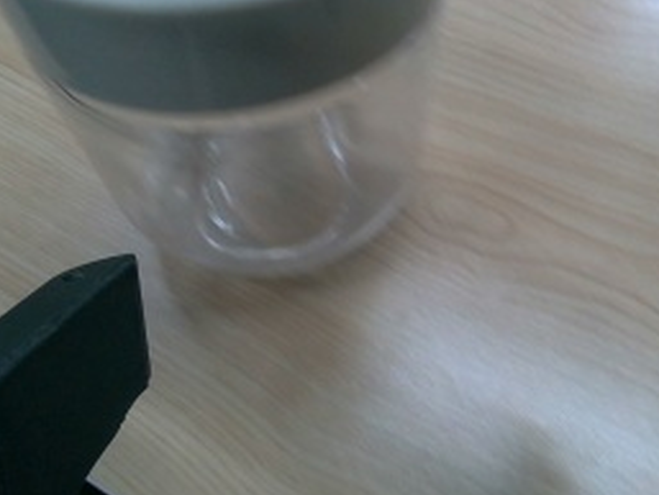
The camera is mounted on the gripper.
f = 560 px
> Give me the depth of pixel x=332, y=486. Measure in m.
~0.122m.
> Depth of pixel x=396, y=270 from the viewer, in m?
~0.147m.
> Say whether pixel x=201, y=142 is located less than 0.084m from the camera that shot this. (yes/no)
No.
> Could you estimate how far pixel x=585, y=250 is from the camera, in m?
~0.148m.
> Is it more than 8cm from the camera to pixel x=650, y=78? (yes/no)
Yes.
